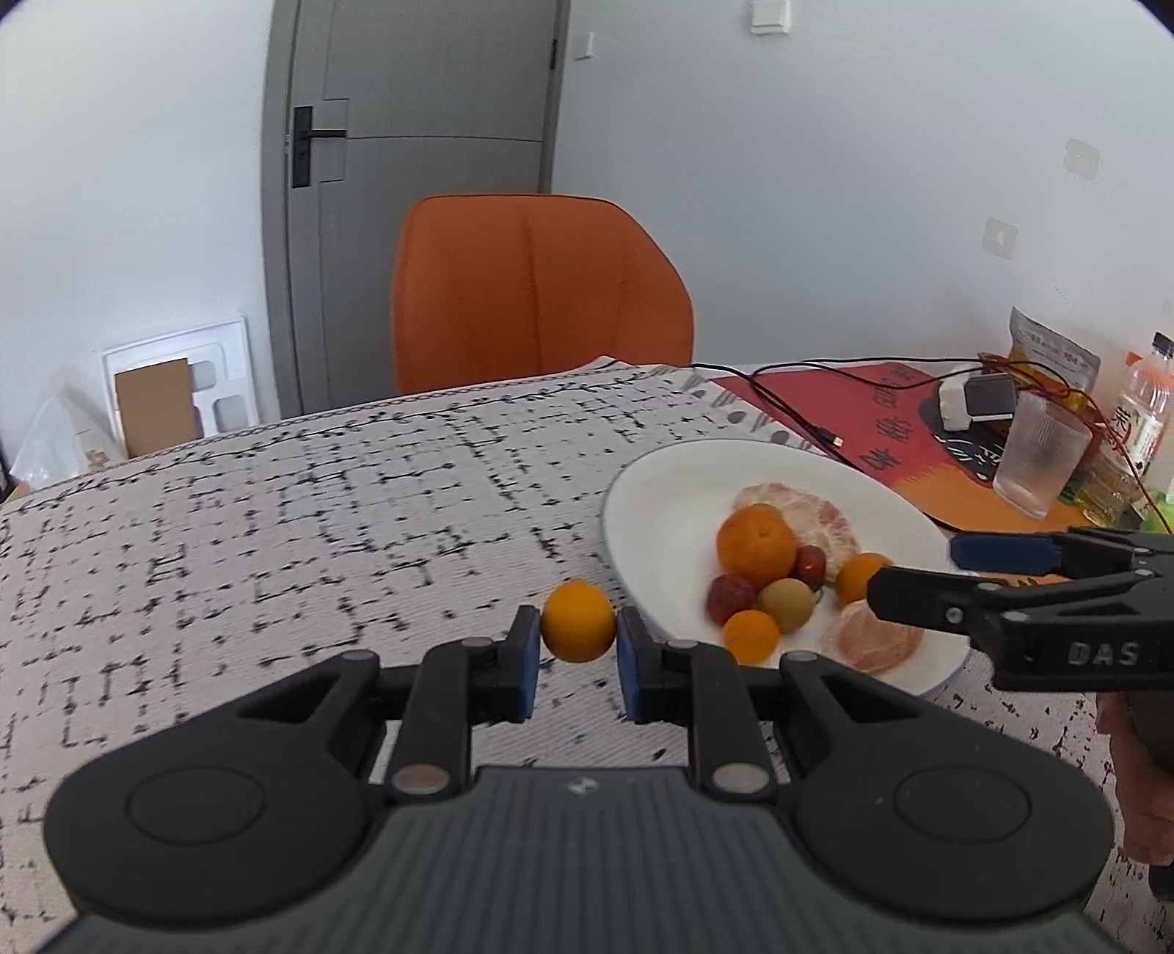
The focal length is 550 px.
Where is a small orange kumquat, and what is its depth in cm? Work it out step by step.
Position in the image: (577, 620)
Endpoints: (578, 580), (578, 663)
Span in pixels = 663 - 580 = 83 px
True span ~ 2.4 cm
Distance = focal length * true span / span in pixels = 550 * 2.4 / 83 = 15.9 cm
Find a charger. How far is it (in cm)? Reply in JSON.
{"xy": [974, 400], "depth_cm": 51.0}
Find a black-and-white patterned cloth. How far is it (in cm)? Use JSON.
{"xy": [294, 528], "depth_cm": 27.8}
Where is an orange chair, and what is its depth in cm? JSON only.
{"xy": [541, 288], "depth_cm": 75.4}
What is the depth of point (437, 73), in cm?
117.9
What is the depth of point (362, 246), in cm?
135.9
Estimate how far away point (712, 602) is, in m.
0.248
